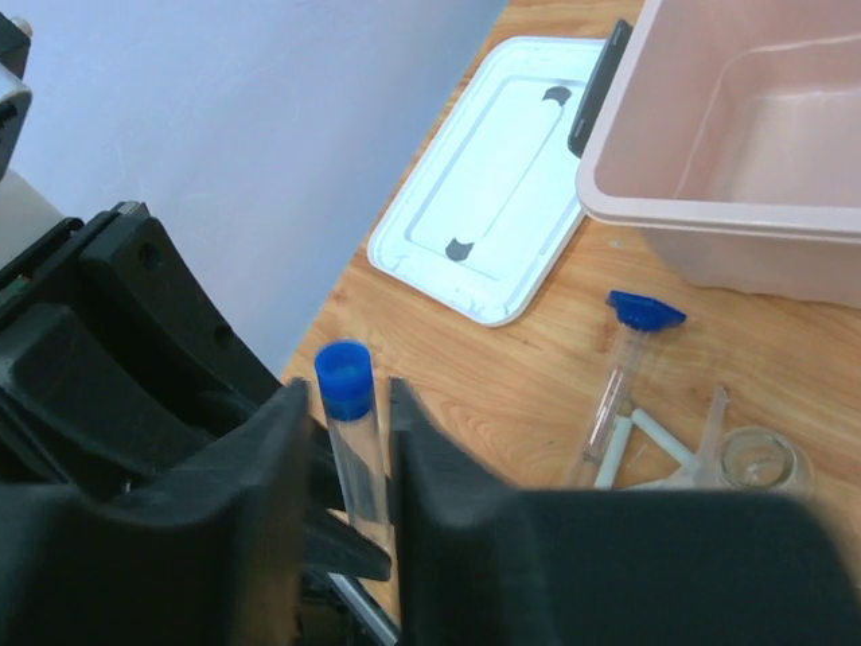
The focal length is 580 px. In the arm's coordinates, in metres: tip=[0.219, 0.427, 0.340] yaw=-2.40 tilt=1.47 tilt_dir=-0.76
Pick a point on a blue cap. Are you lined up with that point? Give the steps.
Blue cap: at (343, 373)
Spot straight below the gripper: (349, 395)
Error right in the image ≈ 0.003 m
Error up in the image ≈ 0.002 m
Image right, in the arm's axes = (cos(yaw), sin(yaw)) = (cos(-2.40), sin(-2.40)) = (-0.737, -0.675)
Image up, in the arm's axes = (-sin(yaw), cos(yaw)) = (0.675, -0.737)
Move = error right × image right + error up × image up = 0.003 × (-0.737, -0.675) + 0.002 × (0.675, -0.737) = (-0.001, -0.003) m
Target = tip + move = (0.219, 0.427) + (-0.001, -0.003) = (0.218, 0.424) m
Length of the move = √((-0.001)² + (-0.003)²) = 0.003 m
Lined up (within 0.02 m)? 0.003 < 0.02, so yes
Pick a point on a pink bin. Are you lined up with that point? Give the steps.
Pink bin: at (768, 148)
Spot straight below the gripper: (349, 395)
Error right in the image ≈ 0.142 m
Error up in the image ≈ 0.271 m
Image right, in the arm's axes = (cos(yaw), sin(yaw)) = (cos(-2.40), sin(-2.40)) = (-0.737, -0.675)
Image up, in the arm's axes = (-sin(yaw), cos(yaw)) = (0.675, -0.737)
Move = error right × image right + error up × image up = 0.142 × (-0.737, -0.675) + 0.271 × (0.675, -0.737) = (0.078, -0.296) m
Target = tip + move = (0.219, 0.427) + (0.078, -0.296) = (0.297, 0.131) m
Length of the move = √(0.078² + (-0.296)²) = 0.306 m
Lined up (within 0.02 m)? 0.306 ≥ 0.02, so no
